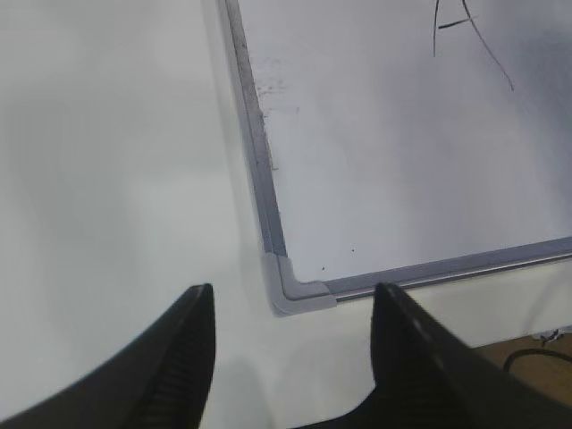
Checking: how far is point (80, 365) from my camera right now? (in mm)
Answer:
305 millimetres
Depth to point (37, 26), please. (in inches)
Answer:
14.6 inches
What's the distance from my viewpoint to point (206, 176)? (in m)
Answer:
0.350 metres
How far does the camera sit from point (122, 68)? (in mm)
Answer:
368 millimetres
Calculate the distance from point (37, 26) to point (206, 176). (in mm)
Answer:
193 millimetres
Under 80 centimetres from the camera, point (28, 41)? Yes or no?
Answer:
yes
